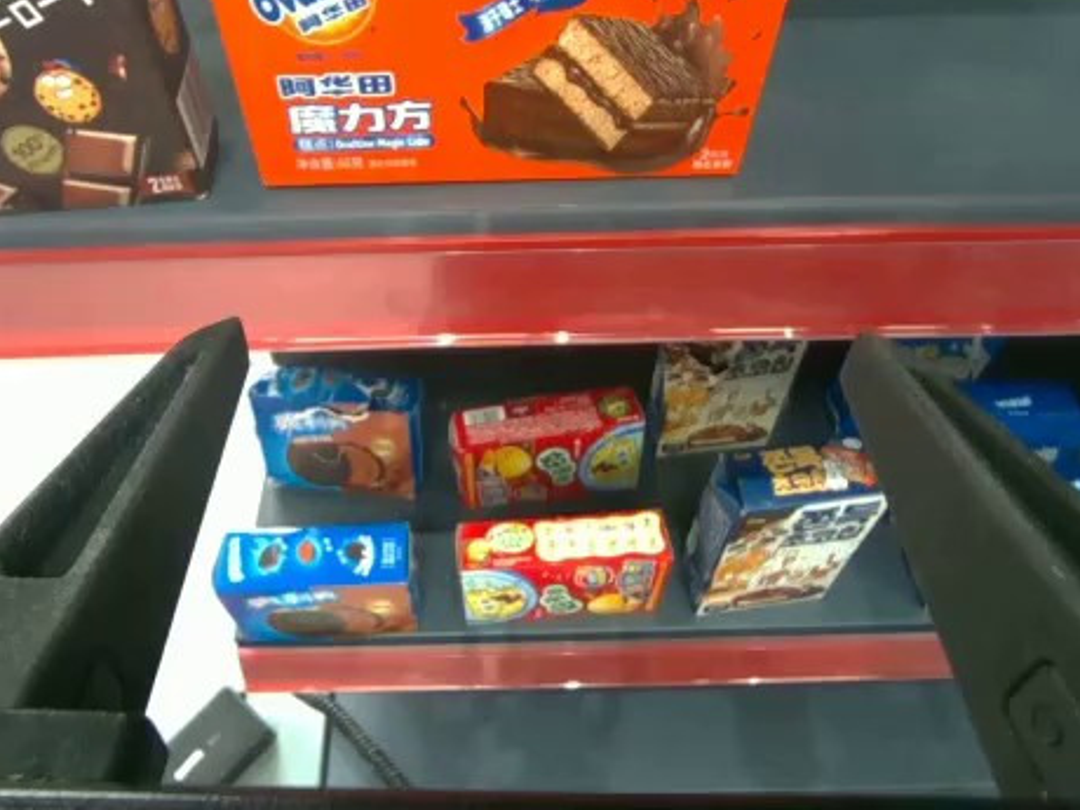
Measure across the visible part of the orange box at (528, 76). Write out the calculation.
Real size ≈ 14.4 cm
Endpoints: (238, 76), (766, 76)
Size in the image = 766 - 238 = 528 px
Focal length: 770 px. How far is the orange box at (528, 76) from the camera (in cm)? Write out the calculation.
Depth = focal length · real size / size in the image = 770 · 14.4 / 528 = 21.0 cm
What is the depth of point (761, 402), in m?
0.540
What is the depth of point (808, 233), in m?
0.242
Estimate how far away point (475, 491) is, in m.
0.562
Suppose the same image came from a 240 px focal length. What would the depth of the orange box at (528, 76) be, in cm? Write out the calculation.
Depth = focal length · real size / size in the image = 240 · 14.4 / 528 = 6.5 cm
